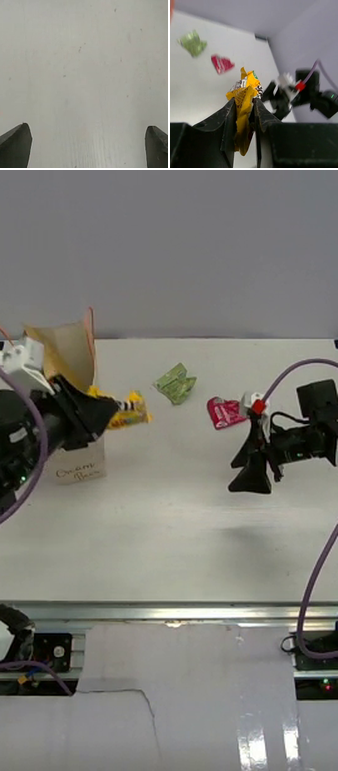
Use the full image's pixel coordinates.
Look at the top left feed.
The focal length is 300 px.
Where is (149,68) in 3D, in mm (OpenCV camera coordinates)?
(65, -15, 292)

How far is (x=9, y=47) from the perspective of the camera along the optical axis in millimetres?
351

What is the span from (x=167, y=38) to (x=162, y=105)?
0.070 meters

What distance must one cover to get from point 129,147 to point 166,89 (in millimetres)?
66

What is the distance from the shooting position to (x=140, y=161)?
0.271 m

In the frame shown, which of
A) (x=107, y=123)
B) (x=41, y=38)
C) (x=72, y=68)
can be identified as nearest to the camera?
(x=107, y=123)

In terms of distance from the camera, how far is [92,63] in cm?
31.3

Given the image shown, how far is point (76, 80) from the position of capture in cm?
31.3

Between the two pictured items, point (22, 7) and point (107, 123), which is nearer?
point (107, 123)

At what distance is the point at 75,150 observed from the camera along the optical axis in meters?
0.293

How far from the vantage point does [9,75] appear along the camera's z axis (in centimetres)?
34.1

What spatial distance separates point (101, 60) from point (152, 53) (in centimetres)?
5.3

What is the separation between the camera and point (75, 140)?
0.970 ft

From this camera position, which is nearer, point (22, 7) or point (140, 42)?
point (140, 42)

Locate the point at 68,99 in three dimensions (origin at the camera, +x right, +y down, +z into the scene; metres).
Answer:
(-0.016, 0.017, 0.310)

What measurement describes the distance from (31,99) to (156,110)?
0.440ft

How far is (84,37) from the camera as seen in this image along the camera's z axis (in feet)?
1.065

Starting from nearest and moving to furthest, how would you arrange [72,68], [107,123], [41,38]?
[107,123]
[72,68]
[41,38]

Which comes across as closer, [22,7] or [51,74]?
[51,74]

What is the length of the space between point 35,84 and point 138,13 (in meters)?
0.135

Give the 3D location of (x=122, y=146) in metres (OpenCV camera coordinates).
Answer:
(0.037, 0.060, 0.280)

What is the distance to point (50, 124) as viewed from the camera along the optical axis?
30.9 centimetres
